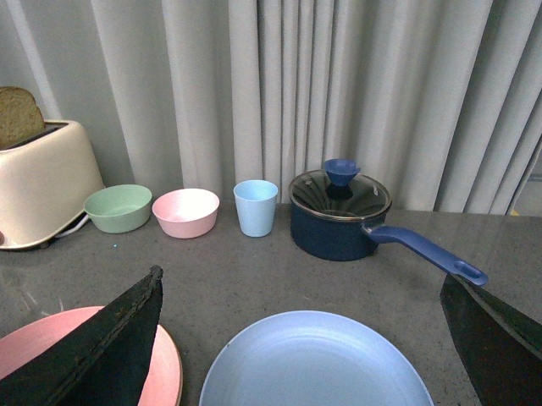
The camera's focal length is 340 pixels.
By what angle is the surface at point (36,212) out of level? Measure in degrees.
85°
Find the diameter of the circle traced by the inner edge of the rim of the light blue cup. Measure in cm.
7.7 cm
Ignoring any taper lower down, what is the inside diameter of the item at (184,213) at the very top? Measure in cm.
11.5 cm
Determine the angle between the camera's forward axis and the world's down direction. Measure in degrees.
61°
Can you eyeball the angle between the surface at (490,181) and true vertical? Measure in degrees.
10°
